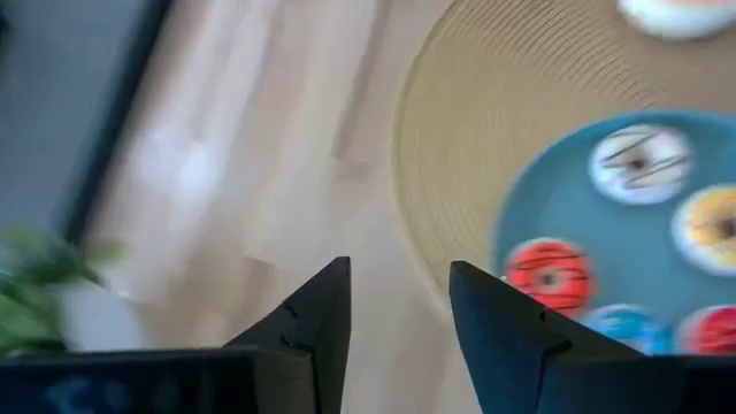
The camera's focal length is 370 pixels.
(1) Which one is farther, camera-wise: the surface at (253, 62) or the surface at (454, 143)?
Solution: surface at (253, 62)
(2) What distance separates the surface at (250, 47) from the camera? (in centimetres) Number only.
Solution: 34.8
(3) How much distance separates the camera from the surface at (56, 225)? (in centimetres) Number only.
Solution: 36.5
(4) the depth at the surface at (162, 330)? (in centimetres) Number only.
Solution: 31.7
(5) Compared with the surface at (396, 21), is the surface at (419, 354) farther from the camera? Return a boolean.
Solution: False
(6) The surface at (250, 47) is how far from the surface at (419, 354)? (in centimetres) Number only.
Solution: 30.6
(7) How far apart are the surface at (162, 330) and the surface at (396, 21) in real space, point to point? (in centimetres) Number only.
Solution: 32.8
